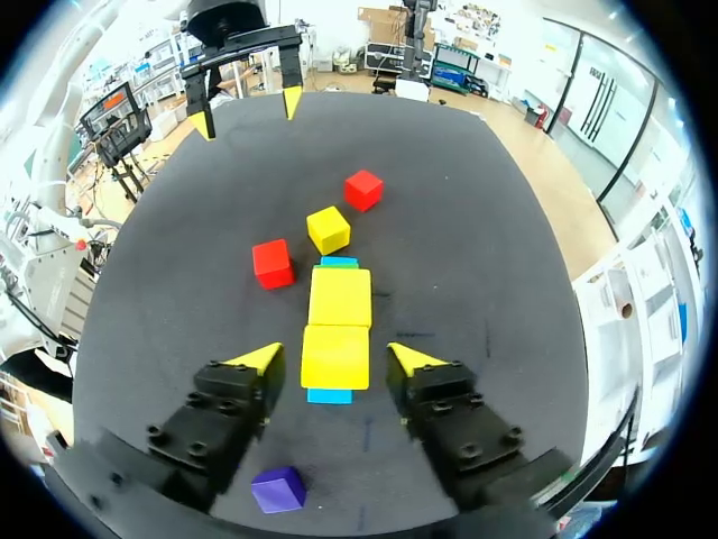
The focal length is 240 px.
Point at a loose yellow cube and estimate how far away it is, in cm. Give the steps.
Location: (327, 229)
Endpoints: (319, 211), (338, 249)
Size in the image = sqrt((338 - 319)^2 + (249 - 211)^2) = 42 px
Actual size: about 4.0 cm
Depth = focal length * actual size / size in the image = 240 * 4.0 / 42 = 22.9 cm
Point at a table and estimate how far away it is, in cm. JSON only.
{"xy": [470, 225], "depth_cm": 25.2}
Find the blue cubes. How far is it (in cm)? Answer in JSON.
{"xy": [329, 395], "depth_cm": 14.3}
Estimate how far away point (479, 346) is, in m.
0.181
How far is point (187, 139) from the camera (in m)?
0.372
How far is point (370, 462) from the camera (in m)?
0.135
